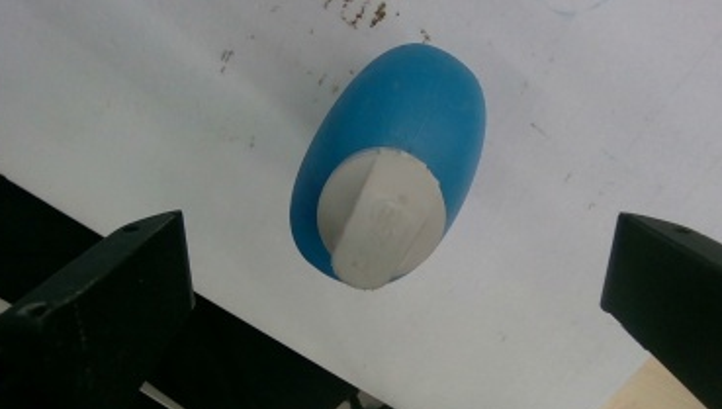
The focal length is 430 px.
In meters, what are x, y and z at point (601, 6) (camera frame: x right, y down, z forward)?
(0.152, -0.125, 0.268)

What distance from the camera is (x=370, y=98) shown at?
127 mm

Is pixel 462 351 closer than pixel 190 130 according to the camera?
No

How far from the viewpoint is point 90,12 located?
273 mm

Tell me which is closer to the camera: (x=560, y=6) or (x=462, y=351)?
(x=560, y=6)

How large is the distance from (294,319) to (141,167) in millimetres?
158

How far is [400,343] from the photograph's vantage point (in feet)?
1.077

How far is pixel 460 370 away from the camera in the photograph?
1.092ft

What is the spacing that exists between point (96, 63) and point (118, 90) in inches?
0.86

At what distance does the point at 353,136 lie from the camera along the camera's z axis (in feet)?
0.409

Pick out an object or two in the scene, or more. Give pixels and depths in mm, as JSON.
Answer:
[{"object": "bottle", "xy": [411, 102], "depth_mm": 124}]

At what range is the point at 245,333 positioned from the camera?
43.2 centimetres

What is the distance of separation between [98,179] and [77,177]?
0.016m

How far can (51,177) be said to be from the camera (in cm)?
30.2

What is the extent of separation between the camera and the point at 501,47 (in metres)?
0.275

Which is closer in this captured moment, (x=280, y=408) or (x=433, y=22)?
(x=433, y=22)

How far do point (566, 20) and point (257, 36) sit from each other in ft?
0.653

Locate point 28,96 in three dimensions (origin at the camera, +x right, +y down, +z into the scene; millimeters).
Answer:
(-230, -74, 288)
